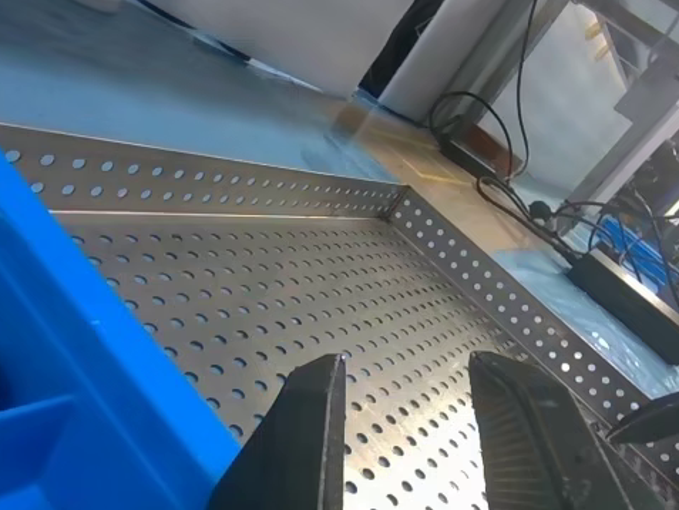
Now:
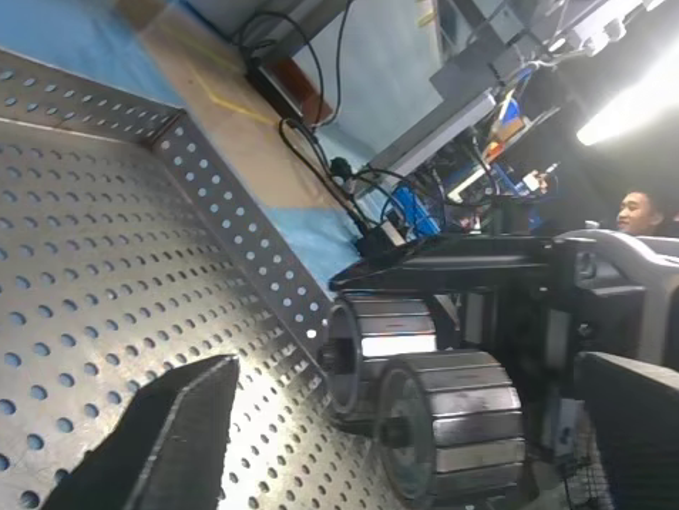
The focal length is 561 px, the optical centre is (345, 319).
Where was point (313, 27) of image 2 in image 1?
[492, 94]
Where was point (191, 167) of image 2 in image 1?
[420, 227]
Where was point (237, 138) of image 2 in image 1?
[445, 202]
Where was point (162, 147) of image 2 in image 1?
[396, 217]
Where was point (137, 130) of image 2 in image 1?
[376, 208]
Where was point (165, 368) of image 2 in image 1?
[434, 364]
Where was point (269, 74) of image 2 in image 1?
[460, 144]
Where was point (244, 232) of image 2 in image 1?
[469, 269]
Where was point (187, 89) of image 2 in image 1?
[400, 172]
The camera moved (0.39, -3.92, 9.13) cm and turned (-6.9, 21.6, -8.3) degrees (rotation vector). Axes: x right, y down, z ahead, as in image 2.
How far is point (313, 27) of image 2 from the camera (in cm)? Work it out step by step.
Same point in image 1: (492, 94)
Lens distortion: small
With the camera's turn undone = (492, 94) rotated by (6.9, -21.6, 8.3) degrees = (316, 30)
Shift in x = 316 − 313 = 3 px, too small to triangulate
Depth ≈ 98.9 cm
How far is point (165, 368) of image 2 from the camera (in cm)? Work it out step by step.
Same point in image 1: (434, 364)
Lens distortion: small
With the camera's turn undone = (434, 364) rotated by (6.9, -21.6, 8.3) degrees = (218, 293)
Shift in y = 293 − 368 = -75 px
Pixels from centre = 293 − 319 = -26 px
Depth = (focal length × move down − pixels from centre × move ahead) ÷ shift = (561 × (-3.92) − (-26) × 9.13) ÷ (-75) = (-2199.12 − (-237.38)) ÷ (-75) = -1961.74 ÷ (-75) = 26.2 cm
